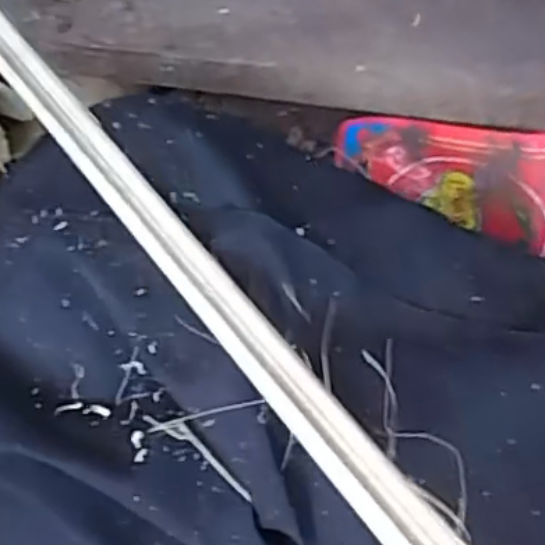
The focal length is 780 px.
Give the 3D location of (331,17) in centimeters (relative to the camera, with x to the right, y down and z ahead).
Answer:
(4.2, -18.4, 56.2)

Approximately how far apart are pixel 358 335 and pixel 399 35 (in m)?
0.303

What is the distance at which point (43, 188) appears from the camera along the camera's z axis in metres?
0.322

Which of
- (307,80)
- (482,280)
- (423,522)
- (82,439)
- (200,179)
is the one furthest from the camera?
(307,80)

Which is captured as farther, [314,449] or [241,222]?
[241,222]

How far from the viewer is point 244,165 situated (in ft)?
1.125

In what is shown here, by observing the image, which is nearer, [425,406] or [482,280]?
[425,406]

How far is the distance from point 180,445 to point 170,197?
10.2 centimetres

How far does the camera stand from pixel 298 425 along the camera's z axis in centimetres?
26.2

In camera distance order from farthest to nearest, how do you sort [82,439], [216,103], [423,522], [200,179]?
[216,103] > [200,179] > [82,439] > [423,522]

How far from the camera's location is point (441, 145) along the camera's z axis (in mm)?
569

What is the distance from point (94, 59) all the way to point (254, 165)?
24.9 cm

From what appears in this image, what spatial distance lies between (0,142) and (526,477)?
445 mm

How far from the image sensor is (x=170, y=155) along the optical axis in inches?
13.14

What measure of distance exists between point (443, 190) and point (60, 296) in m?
0.351

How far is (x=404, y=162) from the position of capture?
58.9 cm

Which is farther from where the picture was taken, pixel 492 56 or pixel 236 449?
pixel 492 56

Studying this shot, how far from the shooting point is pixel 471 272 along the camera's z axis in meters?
0.367

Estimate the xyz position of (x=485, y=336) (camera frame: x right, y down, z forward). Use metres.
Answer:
(0.090, 0.027, 0.347)

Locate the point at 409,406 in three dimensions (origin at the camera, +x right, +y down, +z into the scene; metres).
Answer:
(0.055, 0.054, 0.330)

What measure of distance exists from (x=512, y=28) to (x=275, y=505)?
0.411 m

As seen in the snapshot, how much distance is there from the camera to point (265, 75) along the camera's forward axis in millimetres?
543

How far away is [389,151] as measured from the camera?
0.590 metres
